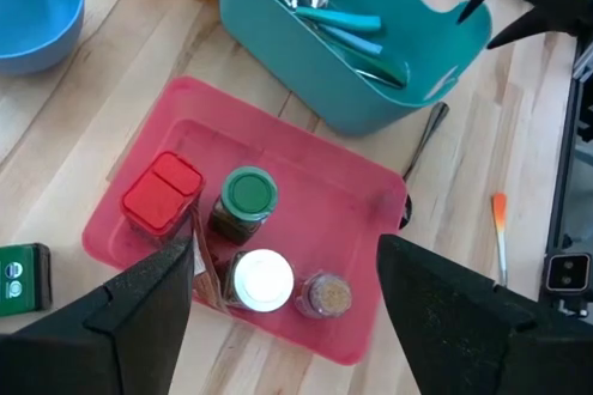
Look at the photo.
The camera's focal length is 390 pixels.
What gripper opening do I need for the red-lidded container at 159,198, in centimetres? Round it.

7 centimetres

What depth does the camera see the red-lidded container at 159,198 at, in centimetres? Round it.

31 centimetres

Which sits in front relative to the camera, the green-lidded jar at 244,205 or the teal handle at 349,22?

The green-lidded jar

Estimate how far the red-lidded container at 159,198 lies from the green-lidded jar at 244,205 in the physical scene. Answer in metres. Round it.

0.07 metres

